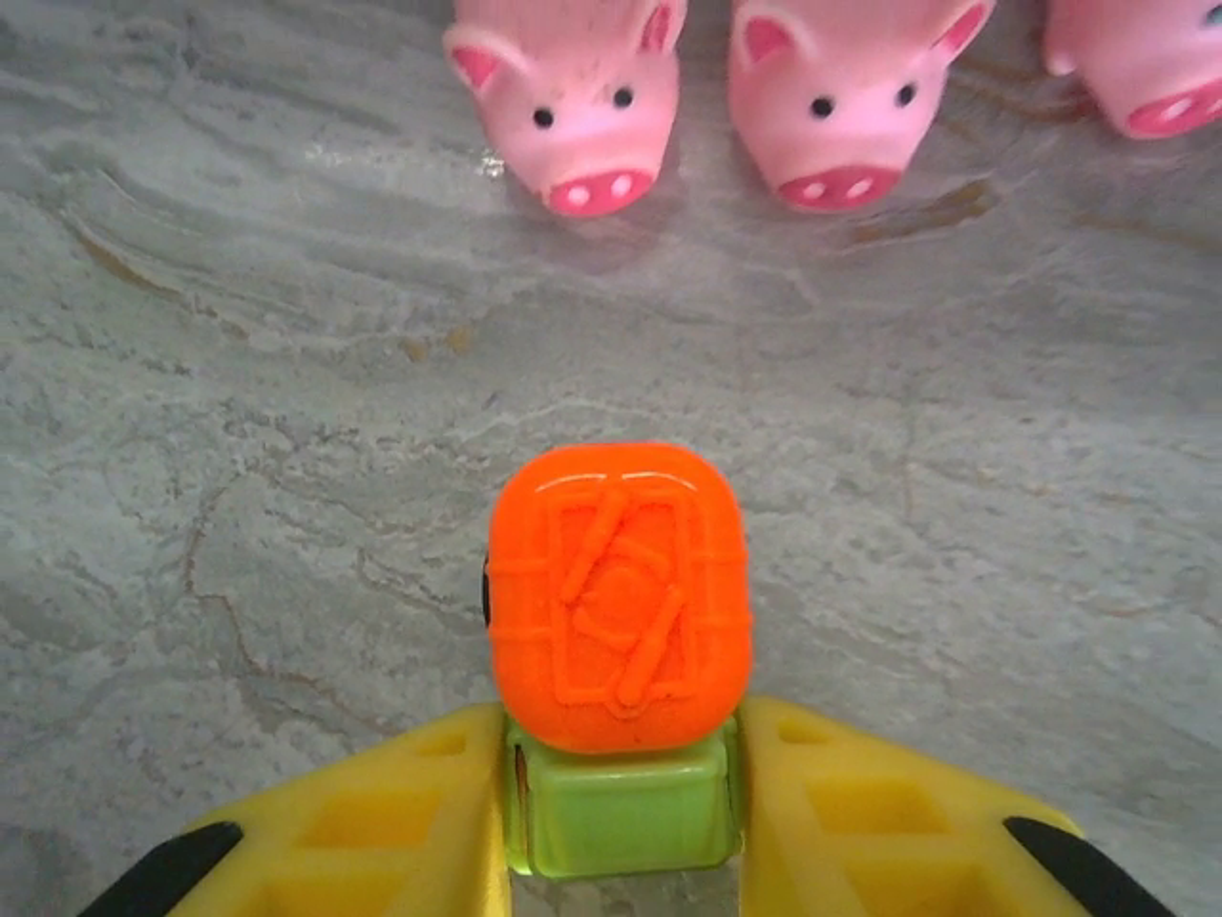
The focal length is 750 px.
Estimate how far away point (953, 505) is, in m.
0.112
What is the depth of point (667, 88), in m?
0.108
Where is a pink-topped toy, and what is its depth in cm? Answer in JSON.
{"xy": [569, 81], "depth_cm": 10.0}
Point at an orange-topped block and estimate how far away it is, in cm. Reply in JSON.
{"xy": [617, 545], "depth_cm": 7.5}
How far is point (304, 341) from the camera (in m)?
0.124
